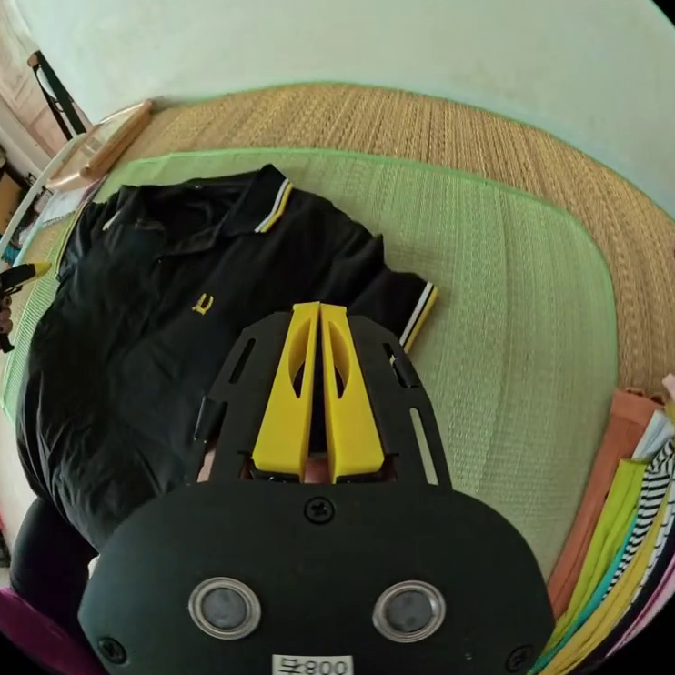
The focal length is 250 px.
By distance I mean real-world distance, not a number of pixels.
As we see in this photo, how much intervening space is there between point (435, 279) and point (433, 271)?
0.037 feet

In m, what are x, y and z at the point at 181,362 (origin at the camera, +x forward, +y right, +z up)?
(0.269, -0.185, -0.033)

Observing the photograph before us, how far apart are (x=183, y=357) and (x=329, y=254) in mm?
215

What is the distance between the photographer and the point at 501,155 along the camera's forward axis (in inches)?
13.52

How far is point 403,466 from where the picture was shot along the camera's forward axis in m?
0.063

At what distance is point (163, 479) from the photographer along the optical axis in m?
0.235

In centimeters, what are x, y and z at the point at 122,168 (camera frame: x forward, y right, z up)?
(42.8, -57.2, 43.7)

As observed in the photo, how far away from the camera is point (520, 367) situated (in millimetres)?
249

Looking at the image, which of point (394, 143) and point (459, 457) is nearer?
point (459, 457)

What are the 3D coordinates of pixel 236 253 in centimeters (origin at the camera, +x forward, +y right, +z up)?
(30.0, -12.9, 10.7)

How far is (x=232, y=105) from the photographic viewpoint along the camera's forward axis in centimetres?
44.1

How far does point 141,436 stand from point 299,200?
0.369 metres

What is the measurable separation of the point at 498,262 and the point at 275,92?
64.4 centimetres

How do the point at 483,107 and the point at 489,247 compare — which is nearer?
the point at 489,247

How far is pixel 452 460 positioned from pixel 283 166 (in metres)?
0.470

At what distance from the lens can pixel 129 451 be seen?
24.0cm

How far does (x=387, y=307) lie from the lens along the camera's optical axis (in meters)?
0.260

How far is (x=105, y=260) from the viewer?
309 mm

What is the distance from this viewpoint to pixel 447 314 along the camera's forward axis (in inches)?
10.76

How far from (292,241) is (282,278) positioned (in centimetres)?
5.0

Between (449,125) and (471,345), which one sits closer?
(471,345)
